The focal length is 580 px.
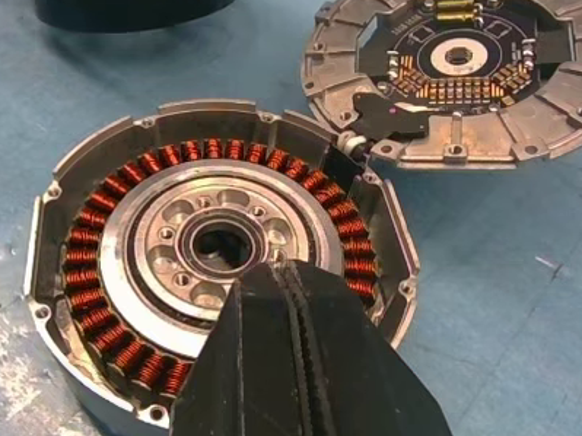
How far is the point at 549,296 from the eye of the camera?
18.7cm

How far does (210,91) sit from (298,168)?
0.070m

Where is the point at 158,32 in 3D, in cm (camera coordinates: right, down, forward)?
(-5.5, -7.7, 23.5)

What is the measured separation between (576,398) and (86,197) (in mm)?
145

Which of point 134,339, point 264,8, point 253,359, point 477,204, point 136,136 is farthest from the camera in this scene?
point 264,8

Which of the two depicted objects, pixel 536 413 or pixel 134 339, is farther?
pixel 536 413

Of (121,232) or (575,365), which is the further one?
(575,365)

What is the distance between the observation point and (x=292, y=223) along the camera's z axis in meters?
0.153

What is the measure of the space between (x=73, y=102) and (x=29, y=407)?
113 millimetres

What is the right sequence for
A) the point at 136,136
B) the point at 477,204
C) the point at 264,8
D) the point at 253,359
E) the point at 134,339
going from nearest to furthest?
the point at 253,359 < the point at 134,339 < the point at 136,136 < the point at 477,204 < the point at 264,8

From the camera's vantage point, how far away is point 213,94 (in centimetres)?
21.9

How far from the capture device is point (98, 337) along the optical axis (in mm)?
129

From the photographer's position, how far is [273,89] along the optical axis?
0.225m

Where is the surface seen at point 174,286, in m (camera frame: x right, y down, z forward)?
(-0.028, 0.017, 0.138)

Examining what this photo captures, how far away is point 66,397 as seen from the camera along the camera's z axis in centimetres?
14.6

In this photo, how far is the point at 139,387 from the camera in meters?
0.126

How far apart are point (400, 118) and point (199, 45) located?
0.104 m

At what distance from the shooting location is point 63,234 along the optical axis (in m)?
0.145

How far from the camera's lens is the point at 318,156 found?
17.3 centimetres

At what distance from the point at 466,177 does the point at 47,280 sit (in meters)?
0.145

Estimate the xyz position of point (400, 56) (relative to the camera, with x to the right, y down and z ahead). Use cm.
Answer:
(3.4, -5.2, 19.0)

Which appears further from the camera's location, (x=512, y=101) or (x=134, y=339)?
(x=512, y=101)
